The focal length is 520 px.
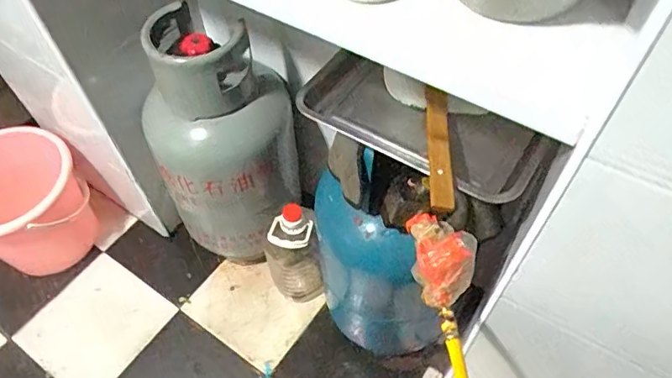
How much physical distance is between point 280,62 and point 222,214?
367mm

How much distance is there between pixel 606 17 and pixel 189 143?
0.852 m

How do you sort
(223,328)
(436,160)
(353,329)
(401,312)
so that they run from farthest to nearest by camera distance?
(223,328) > (353,329) > (401,312) > (436,160)

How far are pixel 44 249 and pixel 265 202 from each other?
0.928m

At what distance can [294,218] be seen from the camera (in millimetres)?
1174

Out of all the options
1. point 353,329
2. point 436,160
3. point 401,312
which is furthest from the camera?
point 353,329

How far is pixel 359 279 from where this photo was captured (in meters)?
1.109

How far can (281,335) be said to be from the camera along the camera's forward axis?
4.319ft

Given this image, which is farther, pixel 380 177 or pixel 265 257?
pixel 265 257

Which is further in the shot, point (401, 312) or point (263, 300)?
point (263, 300)

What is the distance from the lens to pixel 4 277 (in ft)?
4.714

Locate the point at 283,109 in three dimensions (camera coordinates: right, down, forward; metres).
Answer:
(-0.111, -0.168, 1.106)

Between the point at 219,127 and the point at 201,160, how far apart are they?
142 mm

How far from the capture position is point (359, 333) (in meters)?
1.164

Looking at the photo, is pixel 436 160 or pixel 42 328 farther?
pixel 42 328

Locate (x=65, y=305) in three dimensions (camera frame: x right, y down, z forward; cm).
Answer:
(-69.0, 29.6, 132.7)

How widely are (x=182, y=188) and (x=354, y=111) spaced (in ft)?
1.716

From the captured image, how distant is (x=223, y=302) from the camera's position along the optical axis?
1.368 meters

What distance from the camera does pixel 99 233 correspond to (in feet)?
5.561

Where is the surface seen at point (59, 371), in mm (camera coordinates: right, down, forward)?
(-657, 434, 1237)

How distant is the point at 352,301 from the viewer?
45.36 inches

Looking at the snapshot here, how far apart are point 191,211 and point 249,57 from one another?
398 mm

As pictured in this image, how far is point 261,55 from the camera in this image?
1060 millimetres
